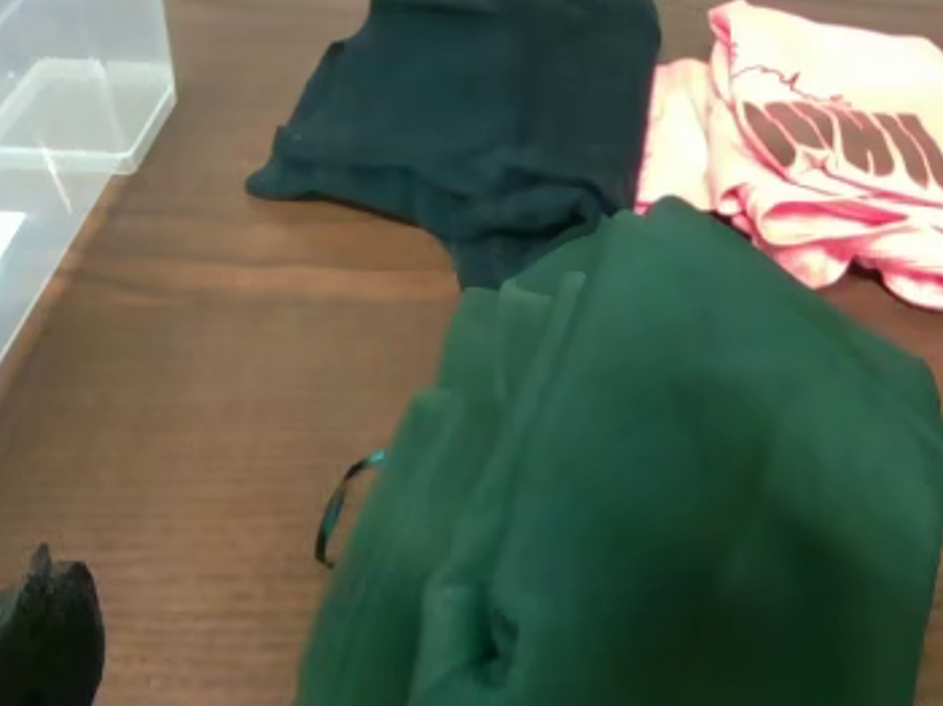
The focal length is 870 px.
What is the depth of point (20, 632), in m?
0.082
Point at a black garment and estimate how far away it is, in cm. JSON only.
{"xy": [463, 127], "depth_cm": 36.4}
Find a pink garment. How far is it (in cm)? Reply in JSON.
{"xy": [820, 138], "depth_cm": 32.2}
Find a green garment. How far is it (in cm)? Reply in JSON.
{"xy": [619, 632], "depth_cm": 17.0}
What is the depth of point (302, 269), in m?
0.329
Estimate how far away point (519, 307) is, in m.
0.218
